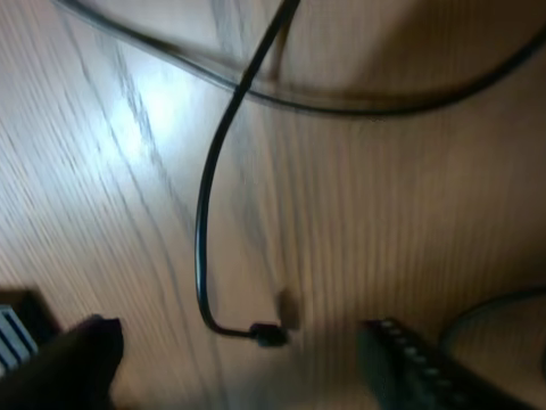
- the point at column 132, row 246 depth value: 237 mm
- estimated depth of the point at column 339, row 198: 200 mm
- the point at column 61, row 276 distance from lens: 260 mm
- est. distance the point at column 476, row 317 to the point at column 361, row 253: 81 mm
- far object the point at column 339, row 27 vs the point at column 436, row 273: The point at column 436, row 273
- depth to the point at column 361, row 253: 216 mm
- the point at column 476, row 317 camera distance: 228 mm
